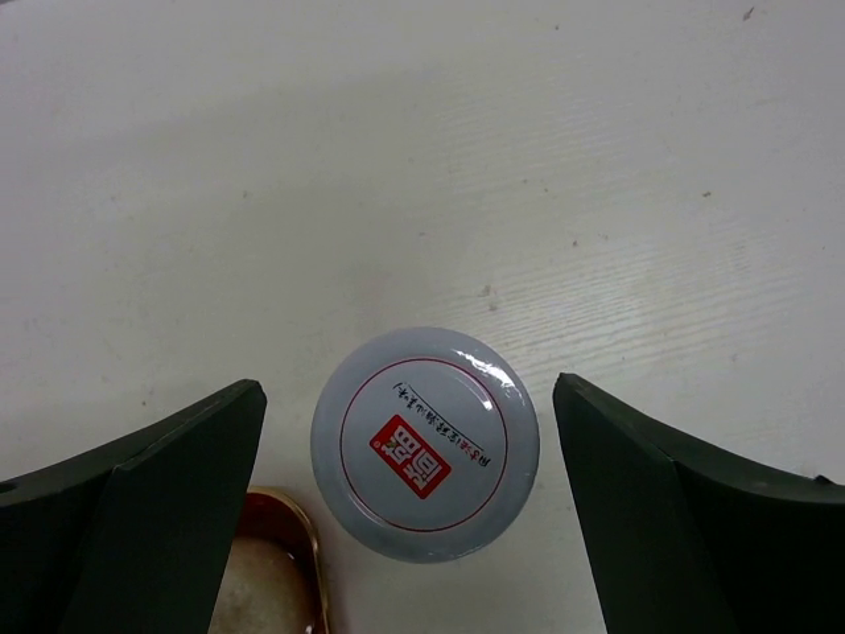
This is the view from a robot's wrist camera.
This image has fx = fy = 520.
The real width of the pinkish-white-lidded jar is roughly 6.0 centimetres.
